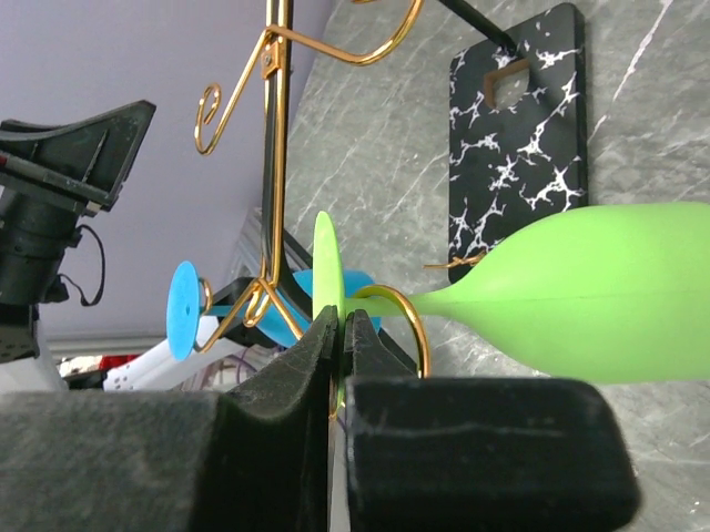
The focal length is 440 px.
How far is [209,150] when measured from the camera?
31.9cm

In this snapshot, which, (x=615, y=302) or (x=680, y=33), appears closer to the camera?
(x=615, y=302)

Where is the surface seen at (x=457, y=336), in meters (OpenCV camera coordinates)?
(0.103, 0.081, 0.478)

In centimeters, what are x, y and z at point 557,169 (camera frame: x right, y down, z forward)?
(17.4, -8.4, 38.9)

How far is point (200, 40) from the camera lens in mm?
655

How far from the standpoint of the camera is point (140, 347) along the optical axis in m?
0.831

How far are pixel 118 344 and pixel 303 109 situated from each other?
1.803ft

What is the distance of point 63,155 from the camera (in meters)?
0.342

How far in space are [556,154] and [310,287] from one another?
25.0 cm

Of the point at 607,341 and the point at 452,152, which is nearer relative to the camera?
the point at 607,341

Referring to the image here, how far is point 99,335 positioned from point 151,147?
0.370m

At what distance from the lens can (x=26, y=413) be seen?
0.108 ft

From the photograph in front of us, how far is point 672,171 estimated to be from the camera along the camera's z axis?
1.112 feet

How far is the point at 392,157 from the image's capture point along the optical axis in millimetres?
575

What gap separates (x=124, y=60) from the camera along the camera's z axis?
2.015 ft

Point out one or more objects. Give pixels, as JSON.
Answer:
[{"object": "gold curl", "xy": [402, 316]}, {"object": "green wine glass", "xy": [599, 293]}]

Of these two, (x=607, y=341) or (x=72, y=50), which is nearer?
(x=607, y=341)

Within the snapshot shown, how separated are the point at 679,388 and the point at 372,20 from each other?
0.583 meters
